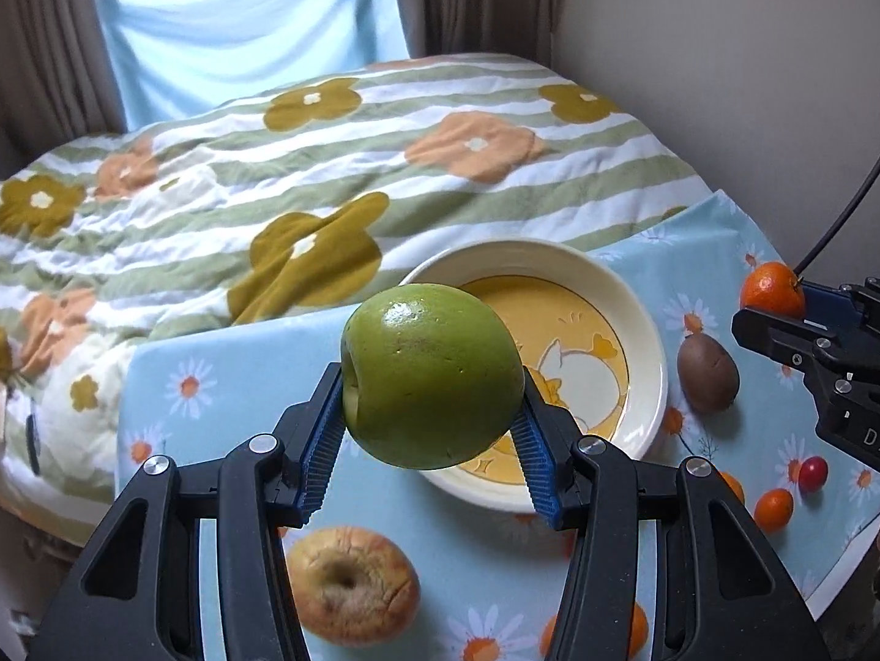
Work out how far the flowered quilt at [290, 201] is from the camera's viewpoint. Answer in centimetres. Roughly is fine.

67 cm

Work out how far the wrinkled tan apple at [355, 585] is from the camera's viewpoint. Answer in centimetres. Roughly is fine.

13 cm

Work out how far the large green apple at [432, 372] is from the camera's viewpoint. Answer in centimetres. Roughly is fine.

9 cm

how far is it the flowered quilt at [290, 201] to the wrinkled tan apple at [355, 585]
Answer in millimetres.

654 mm

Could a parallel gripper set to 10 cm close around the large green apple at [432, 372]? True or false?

true

